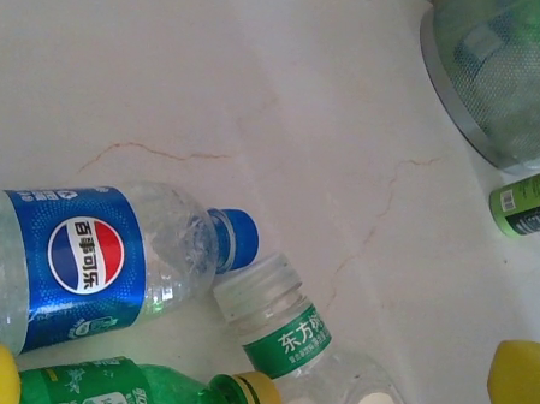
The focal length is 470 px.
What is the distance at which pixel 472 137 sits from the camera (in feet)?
1.543

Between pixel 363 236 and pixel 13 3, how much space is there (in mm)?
253

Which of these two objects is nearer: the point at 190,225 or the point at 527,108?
the point at 190,225

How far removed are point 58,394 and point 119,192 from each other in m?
0.074

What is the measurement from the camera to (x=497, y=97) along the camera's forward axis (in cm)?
43.6

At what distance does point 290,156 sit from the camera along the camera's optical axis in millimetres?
314

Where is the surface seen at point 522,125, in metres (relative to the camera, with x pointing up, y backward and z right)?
(0.070, -0.439, 0.229)

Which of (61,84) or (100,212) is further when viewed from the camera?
(61,84)

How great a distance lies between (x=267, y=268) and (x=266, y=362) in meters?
0.041

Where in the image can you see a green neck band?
(289, 343)

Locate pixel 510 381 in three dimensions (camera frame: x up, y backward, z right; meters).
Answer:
(-0.033, -0.090, 0.045)

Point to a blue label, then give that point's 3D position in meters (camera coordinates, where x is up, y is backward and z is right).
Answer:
(39, 277), at (-0.024, -0.144, -0.072)

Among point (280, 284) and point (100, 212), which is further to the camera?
point (280, 284)

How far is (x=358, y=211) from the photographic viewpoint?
33.8 centimetres

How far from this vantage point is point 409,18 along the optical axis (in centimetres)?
49.4

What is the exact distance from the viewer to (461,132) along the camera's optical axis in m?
0.474

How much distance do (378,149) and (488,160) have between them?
0.173 metres

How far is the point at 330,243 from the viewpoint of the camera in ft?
1.018

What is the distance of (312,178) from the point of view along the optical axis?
0.321 meters
